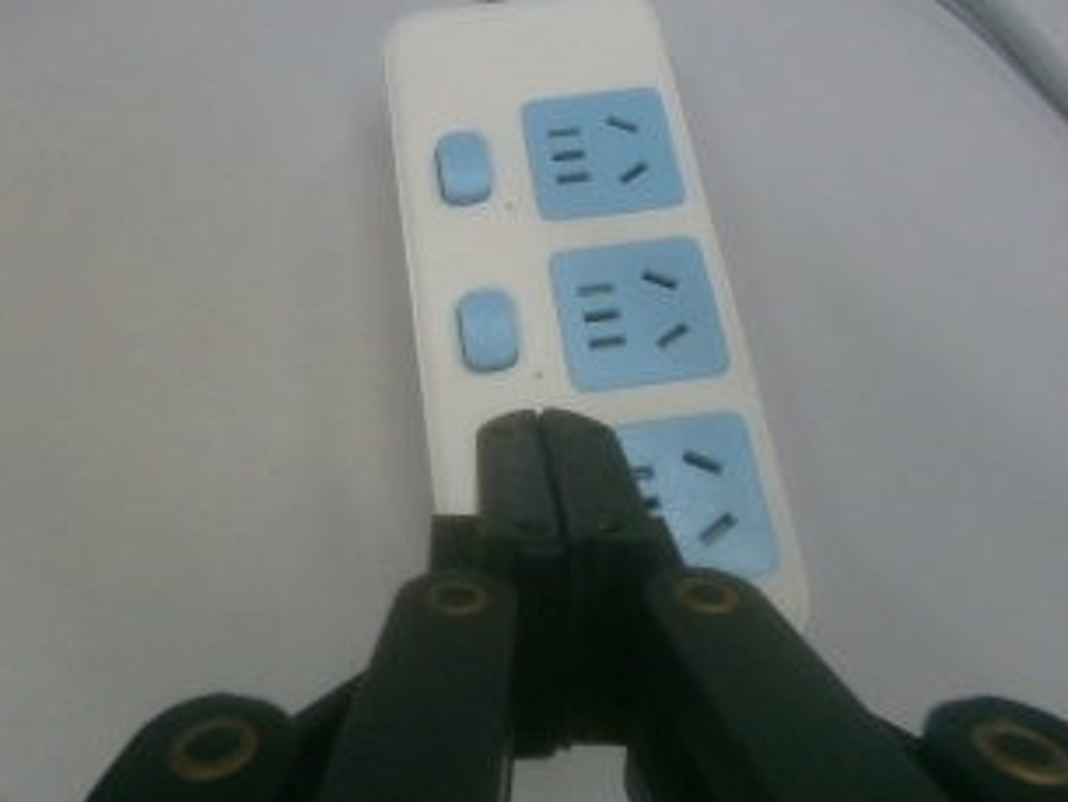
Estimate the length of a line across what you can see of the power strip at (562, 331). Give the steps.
Physical span ~ 7.0 cm
Opposite edges: (422, 367), (731, 289)
Apparent span = sqrt((731 - 422)**2 + (367 - 289)**2) = 319 px
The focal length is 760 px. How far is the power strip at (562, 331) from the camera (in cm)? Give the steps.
Distance = focal length * physical span / apparent span = 760 * 7.0 / 319 = 16.7 cm
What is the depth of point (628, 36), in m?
0.189
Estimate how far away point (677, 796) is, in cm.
6.5
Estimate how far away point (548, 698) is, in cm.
8.1
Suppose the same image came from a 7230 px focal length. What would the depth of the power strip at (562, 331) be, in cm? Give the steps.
Distance = focal length * physical span / apparent span = 7230 * 7.0 / 319 = 158.7 cm
